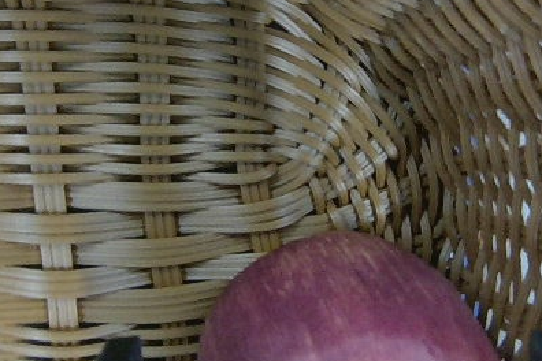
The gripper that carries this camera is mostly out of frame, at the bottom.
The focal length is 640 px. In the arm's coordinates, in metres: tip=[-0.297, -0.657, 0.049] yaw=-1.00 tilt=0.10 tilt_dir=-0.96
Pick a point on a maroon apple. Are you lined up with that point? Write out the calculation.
Maroon apple: at (357, 352)
Where the gripper would land: (331, 347)
Offset right in the image ≈ 0.001 m
Offset up in the image ≈ 0.010 m
Image right, in the arm's axes = (cos(yaw), sin(yaw)) = (cos(-1.00), sin(-1.00)) = (0.540, -0.841)
Image up, in the arm's axes = (-sin(yaw), cos(yaw)) = (0.841, 0.540)
Move = offset right × image right + offset up × image up = 0.001 × (0.540, -0.841) + 0.010 × (0.841, 0.540) = (0.009, 0.005) m
New position = tip + move = (-0.297, -0.657) + (0.009, 0.005) = (-0.288, -0.652) m
Length of the move = √(0.009² + 0.005²) = 0.010 m
Lined up (within 0.02 m)? 0.010 < 0.02, so yes
